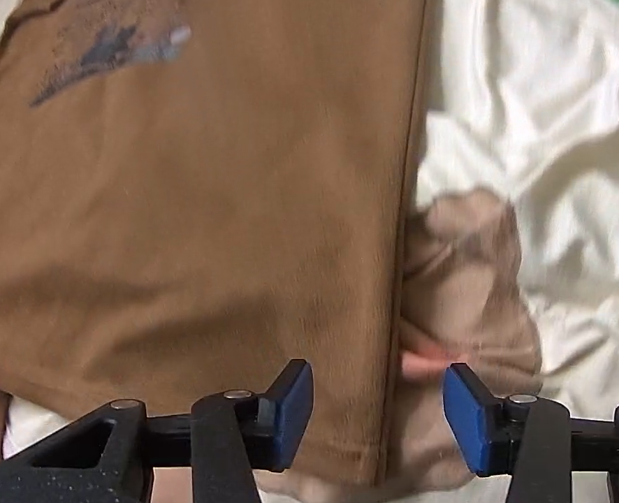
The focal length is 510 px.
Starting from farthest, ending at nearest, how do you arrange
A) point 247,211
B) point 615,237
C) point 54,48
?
1. point 54,48
2. point 247,211
3. point 615,237

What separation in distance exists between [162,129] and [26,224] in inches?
5.85

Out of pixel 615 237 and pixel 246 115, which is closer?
pixel 615 237

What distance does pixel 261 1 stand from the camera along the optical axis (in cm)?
33.9

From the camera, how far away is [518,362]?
0.657ft

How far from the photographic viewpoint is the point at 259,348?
0.25m

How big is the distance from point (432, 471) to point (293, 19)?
27.9cm

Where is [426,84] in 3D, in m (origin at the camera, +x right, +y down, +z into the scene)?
(0.061, -0.089, 0.261)

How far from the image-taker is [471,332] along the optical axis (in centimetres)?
21.3

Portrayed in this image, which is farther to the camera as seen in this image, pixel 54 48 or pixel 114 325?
pixel 54 48

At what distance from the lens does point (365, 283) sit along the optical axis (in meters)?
0.23

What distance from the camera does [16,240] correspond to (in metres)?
0.37

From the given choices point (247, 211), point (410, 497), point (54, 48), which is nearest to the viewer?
point (410, 497)

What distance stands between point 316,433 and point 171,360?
95 mm

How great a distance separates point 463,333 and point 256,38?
23.3cm

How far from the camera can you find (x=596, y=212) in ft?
0.61

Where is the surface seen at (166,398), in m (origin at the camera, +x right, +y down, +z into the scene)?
(-0.080, 0.080, 0.269)

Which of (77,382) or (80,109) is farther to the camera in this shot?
(80,109)

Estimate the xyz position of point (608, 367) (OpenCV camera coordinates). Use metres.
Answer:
(0.118, 0.048, 0.179)

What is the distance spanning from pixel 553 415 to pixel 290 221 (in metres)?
0.19

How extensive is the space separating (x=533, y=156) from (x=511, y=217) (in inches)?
1.25

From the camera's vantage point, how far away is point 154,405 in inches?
10.67

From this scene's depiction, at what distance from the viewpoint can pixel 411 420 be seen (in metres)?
0.21
